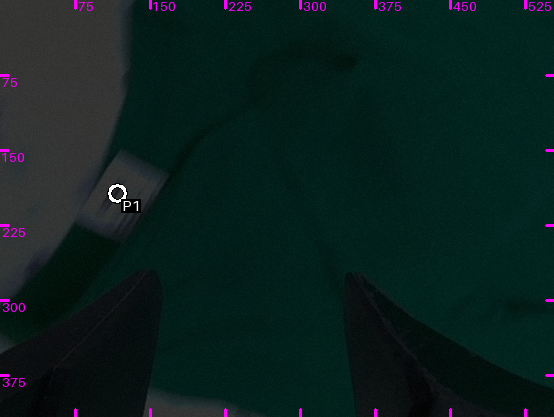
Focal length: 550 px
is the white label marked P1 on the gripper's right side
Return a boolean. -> false
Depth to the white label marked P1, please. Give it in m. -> about 0.24 meters
